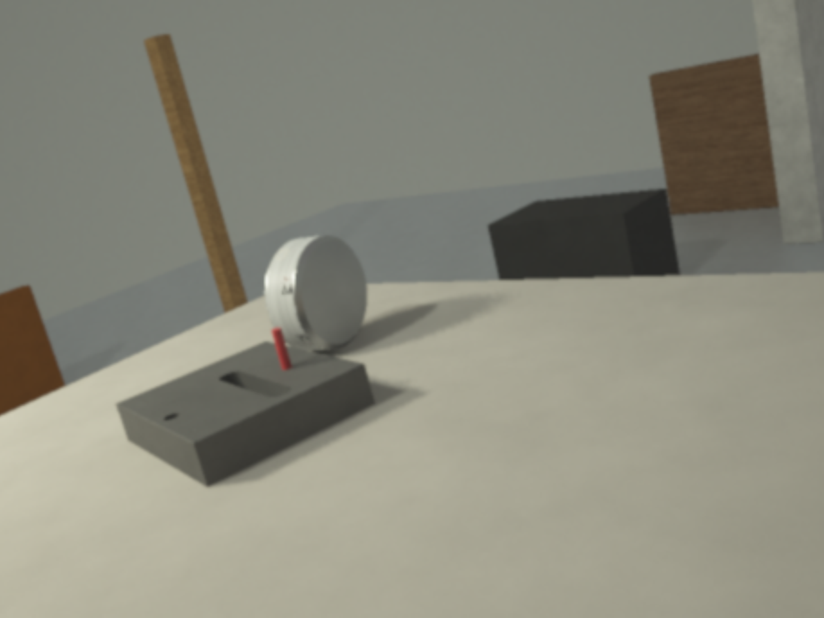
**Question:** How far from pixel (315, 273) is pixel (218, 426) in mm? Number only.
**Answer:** 179

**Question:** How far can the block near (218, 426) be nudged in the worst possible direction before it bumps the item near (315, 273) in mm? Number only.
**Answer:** 14

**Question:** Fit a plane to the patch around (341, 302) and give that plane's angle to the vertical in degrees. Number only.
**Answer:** 0

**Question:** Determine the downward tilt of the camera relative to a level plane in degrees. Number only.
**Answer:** 15

